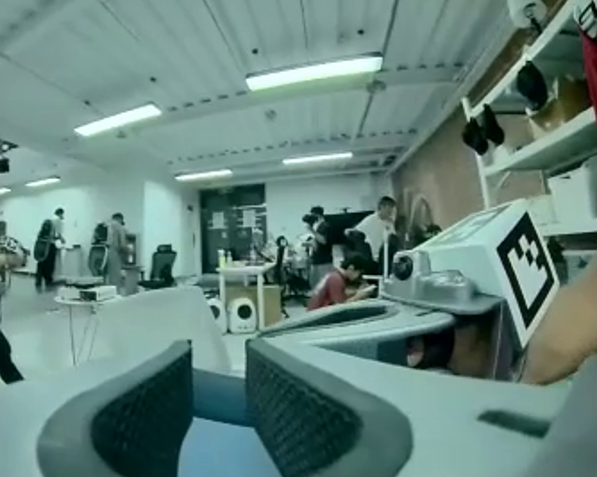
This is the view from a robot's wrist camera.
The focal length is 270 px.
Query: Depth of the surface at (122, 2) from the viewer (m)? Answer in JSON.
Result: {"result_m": 1.30}
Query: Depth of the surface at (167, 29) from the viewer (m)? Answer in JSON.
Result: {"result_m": 1.73}
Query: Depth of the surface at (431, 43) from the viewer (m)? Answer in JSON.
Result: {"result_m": 2.43}
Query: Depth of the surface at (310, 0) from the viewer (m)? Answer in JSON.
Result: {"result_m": 1.76}
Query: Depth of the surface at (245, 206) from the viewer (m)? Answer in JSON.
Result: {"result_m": 4.54}
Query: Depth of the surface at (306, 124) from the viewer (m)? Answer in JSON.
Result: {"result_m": 4.11}
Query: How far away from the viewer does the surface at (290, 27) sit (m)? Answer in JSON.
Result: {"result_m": 2.05}
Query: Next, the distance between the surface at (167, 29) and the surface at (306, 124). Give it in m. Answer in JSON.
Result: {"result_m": 2.67}
